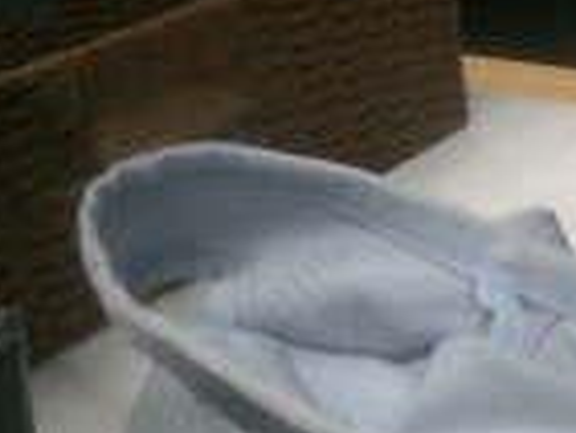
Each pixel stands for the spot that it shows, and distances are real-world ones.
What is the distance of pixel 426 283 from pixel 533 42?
1579 mm

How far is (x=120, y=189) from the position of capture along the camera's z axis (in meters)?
0.217

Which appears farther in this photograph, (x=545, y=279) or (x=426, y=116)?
(x=426, y=116)

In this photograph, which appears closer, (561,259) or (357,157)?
(561,259)

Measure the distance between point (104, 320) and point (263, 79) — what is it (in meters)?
0.135

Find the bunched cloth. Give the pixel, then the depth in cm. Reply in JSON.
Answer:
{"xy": [471, 418], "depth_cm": 16.4}

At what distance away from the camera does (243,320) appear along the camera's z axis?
0.213 metres

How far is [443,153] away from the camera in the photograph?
1.635ft

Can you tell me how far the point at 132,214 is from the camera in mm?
221

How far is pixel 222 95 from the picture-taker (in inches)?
16.45

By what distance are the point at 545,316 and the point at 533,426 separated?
1.30 inches

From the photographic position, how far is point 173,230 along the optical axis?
226 mm

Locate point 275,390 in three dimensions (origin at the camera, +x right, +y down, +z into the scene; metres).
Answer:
(-0.002, 0.034, 0.173)

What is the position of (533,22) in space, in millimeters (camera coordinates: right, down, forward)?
(463, -363, 1664)

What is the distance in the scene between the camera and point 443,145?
20.04 inches

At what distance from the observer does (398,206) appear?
0.206 metres

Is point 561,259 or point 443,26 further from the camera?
point 443,26

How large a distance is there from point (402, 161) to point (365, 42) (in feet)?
0.236
